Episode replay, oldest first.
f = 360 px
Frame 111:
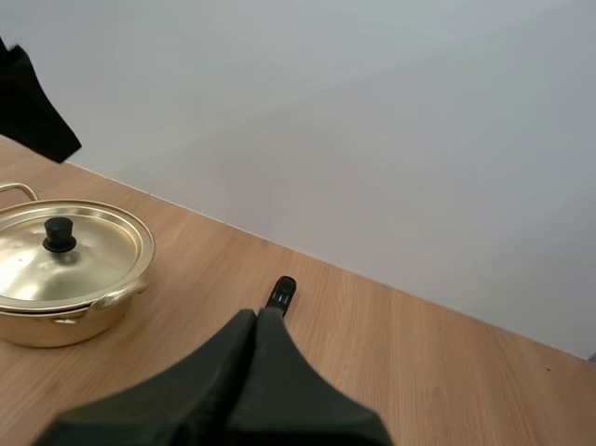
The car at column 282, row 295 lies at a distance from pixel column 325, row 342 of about 7.9 cm.
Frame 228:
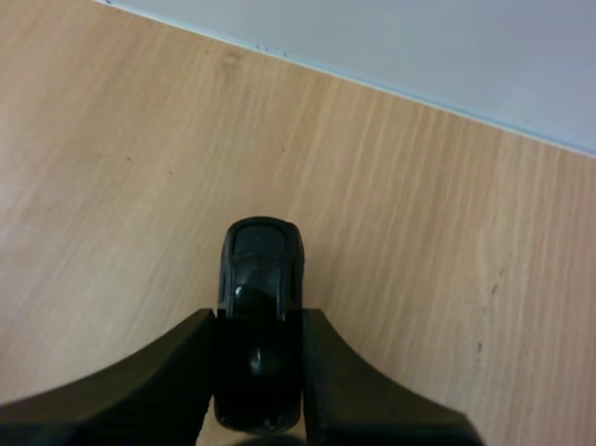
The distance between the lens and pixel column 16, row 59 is 17.0 cm.
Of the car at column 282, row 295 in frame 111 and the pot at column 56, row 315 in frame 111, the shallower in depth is the pot.
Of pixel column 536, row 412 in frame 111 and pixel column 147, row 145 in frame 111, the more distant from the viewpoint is pixel column 147, row 145 in frame 111.
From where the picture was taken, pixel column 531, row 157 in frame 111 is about 43.5 cm away.
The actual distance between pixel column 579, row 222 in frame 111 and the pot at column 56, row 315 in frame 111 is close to 59.1 cm.
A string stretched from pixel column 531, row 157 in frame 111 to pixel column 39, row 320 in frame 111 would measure 54.2 cm.
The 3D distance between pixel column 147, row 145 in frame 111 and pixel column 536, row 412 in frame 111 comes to 64.3 cm.
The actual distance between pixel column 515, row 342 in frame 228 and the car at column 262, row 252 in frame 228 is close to 10.2 cm.
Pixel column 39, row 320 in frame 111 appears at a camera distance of 29.9 cm.
